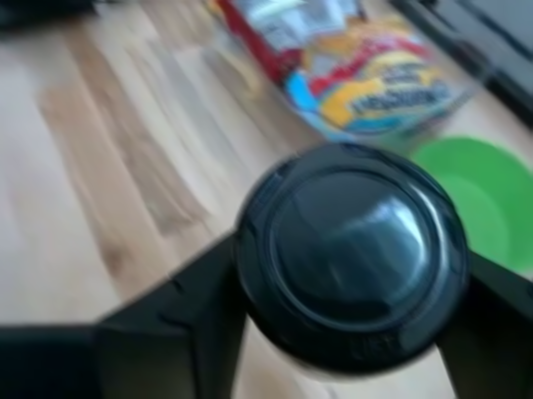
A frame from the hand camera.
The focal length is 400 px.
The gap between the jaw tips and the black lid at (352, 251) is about 1.4 in.
